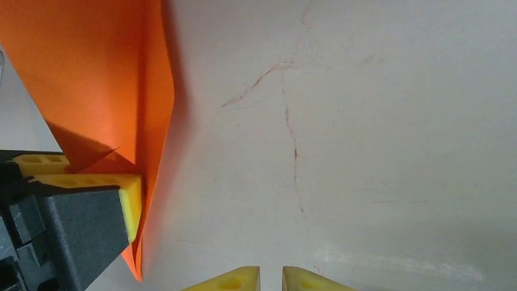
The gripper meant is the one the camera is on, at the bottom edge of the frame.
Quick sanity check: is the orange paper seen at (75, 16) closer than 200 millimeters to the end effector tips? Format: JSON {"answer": true}
